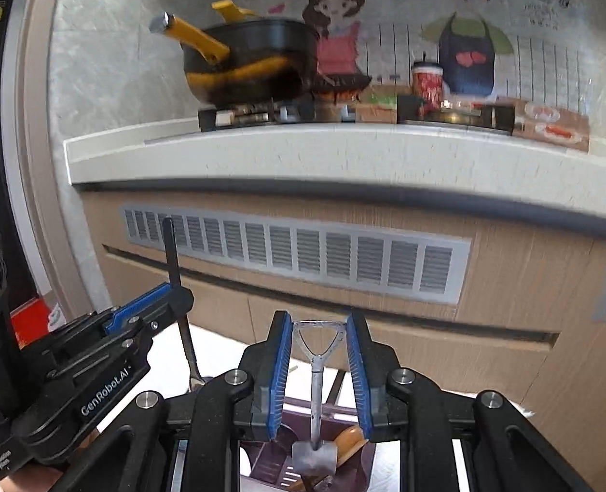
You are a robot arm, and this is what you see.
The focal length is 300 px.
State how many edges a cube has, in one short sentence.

A cube has twelve edges.

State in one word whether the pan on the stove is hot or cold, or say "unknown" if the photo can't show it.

Unknown

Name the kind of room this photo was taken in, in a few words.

A home kitchen

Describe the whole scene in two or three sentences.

A black gripper with blue pads holds a metal utensil over a dark maroon container, with another black gripper labelled GenRobot.AI at the left. Behind them are wood-look cabinets with a long slatted vent, below a pale countertop. A dark pan with a yellow handle and a red patterned cup stand up there, in front of a wall decorated with cartoon pictures.

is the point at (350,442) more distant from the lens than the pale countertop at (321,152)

No.

